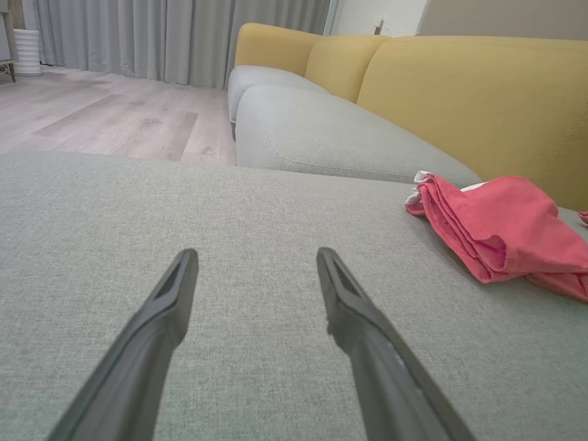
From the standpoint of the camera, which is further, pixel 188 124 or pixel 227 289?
pixel 188 124

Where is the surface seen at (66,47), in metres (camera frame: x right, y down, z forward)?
(-2.366, -1.827, 2.855)

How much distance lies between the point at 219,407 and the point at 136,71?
12.505 feet

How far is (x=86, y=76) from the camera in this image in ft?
8.909

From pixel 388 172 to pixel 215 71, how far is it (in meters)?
3.246

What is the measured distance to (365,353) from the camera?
0.074 meters

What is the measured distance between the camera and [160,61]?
10.231ft

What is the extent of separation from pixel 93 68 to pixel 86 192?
3723 mm

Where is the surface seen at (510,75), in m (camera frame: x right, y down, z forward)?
(0.540, -0.363, 0.815)

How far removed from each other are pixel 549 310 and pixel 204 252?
285 mm

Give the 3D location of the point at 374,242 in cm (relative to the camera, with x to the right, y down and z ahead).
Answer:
(7.4, 2.1, 29.2)

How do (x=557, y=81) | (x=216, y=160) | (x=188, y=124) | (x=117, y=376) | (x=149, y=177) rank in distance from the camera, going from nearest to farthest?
(x=117, y=376) < (x=149, y=177) < (x=557, y=81) < (x=216, y=160) < (x=188, y=124)

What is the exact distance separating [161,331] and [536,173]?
893 mm

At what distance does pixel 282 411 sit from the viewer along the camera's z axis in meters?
0.146

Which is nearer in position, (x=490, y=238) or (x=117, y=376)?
(x=117, y=376)

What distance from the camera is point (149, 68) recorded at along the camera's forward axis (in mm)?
3110

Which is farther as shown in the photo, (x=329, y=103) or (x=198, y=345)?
(x=329, y=103)

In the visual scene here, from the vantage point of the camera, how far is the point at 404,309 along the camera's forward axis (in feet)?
0.736

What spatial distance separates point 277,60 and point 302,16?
106.8cm

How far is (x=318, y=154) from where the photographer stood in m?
0.655

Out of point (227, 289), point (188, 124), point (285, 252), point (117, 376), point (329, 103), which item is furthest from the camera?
point (188, 124)

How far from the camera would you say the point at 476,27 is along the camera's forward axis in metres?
1.349

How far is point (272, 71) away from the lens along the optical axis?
2.201 metres
